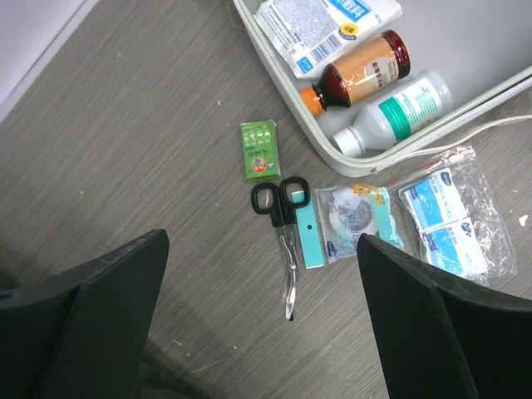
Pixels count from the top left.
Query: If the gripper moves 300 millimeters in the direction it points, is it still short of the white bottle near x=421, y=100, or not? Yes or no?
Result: no
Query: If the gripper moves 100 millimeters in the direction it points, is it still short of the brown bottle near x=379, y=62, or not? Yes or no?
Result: yes
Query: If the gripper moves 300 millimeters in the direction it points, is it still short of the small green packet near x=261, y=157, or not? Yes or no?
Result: no
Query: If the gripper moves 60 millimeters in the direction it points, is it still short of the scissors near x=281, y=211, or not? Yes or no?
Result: yes
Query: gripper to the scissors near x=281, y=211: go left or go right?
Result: With the gripper as reference, the scissors near x=281, y=211 sits to the right.
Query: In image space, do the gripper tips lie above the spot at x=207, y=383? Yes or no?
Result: Yes.
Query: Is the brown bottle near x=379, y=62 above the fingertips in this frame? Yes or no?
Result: Yes.
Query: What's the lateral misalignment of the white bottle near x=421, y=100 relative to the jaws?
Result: To line the gripper up with the white bottle near x=421, y=100, it needs to move 0.131 meters to the right.
